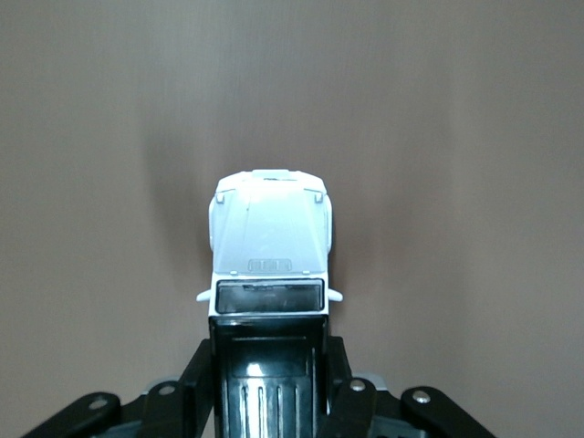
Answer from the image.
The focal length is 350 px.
How far from the camera would you say pixel x=266, y=335 is, in meters?

It's 0.136 meters away.

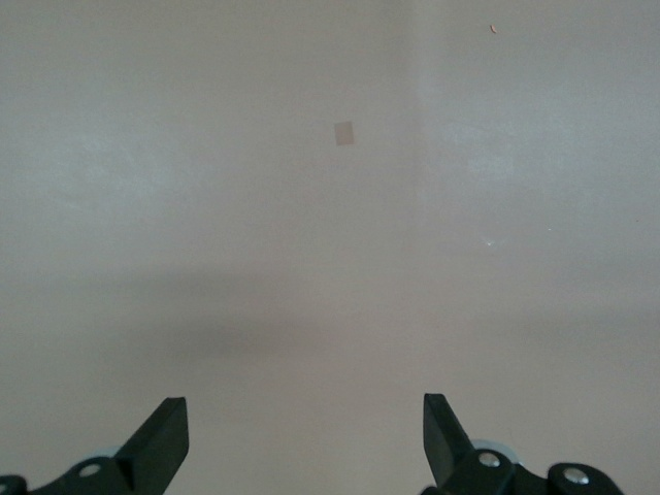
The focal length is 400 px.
How far from the camera would you say pixel x=289, y=361 is, in meters?

It's 0.576 meters away.

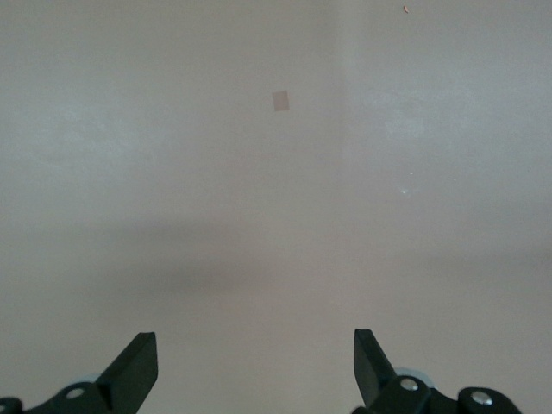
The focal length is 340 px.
How far from the camera would you say pixel x=107, y=118 is, in meters?

It's 0.542 meters away.

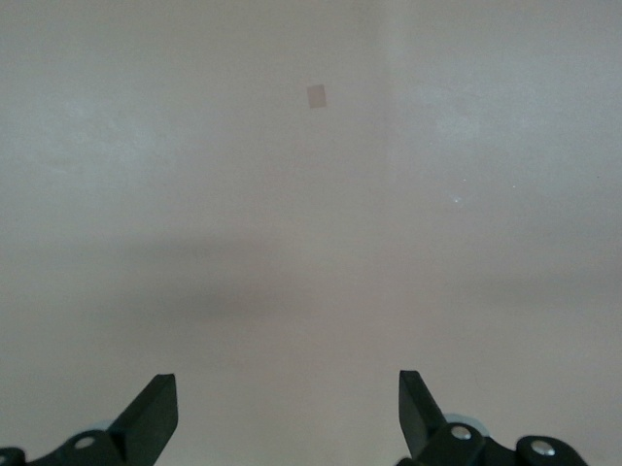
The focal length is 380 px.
How far from the camera would you say pixel x=498, y=129 is, in meters?

It's 0.520 meters away.

